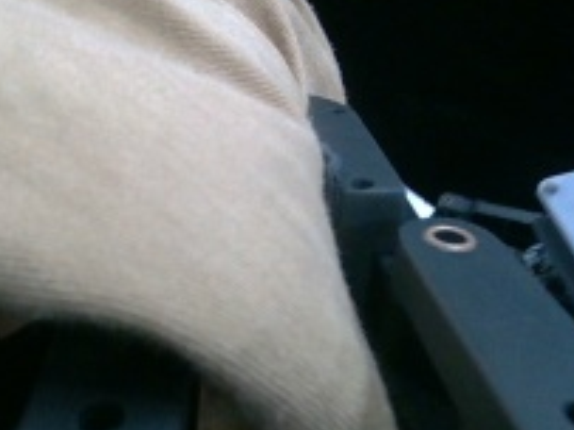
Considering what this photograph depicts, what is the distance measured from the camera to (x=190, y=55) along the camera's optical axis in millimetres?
93

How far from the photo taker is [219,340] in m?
0.064

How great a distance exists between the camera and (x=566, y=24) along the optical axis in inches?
43.99

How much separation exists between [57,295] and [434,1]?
3.938ft

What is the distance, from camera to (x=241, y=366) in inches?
2.51

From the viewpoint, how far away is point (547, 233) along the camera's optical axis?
12.23 inches

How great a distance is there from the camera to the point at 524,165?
1249 mm

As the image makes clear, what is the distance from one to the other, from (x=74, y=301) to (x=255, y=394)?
21 millimetres

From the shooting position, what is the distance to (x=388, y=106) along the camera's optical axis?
1266mm

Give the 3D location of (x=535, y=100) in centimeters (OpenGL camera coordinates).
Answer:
(45.6, 21.3, -118.8)

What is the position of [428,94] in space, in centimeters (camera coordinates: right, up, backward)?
(27.2, 23.6, -123.5)

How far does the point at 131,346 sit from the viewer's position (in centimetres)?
6.5

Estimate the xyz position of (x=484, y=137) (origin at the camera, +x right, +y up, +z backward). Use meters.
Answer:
(0.381, 0.152, -1.243)

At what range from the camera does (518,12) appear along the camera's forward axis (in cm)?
112.8
